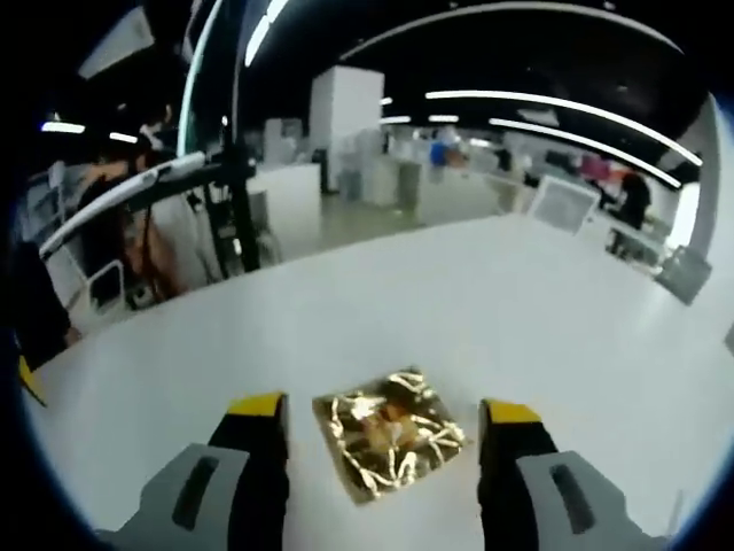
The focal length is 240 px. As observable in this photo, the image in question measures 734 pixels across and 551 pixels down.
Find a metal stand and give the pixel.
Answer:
(235,195)

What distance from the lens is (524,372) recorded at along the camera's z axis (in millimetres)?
126

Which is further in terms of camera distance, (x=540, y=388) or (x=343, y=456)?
(x=540, y=388)

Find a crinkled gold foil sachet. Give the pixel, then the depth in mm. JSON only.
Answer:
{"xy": [390, 431], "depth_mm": 98}

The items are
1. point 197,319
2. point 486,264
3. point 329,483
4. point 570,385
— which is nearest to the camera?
point 329,483

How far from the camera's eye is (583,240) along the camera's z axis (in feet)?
1.148

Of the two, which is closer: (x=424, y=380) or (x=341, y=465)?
(x=341, y=465)

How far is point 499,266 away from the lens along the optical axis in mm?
239

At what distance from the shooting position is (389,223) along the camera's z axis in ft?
7.592

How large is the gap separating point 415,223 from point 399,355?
230.2 cm

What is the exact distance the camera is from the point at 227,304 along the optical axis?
178 millimetres

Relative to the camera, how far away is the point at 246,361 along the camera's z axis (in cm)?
13.2

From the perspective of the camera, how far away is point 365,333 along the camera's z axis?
15.8cm

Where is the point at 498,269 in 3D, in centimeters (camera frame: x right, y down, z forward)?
(12.3, -1.8, 23.6)

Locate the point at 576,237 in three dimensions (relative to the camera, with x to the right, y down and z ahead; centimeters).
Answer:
(38.7, -9.8, 36.1)

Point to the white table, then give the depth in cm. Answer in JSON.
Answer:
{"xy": [482, 299], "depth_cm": 19.1}

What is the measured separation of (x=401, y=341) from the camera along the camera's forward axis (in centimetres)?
15.2

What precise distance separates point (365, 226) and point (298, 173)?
2.863ft
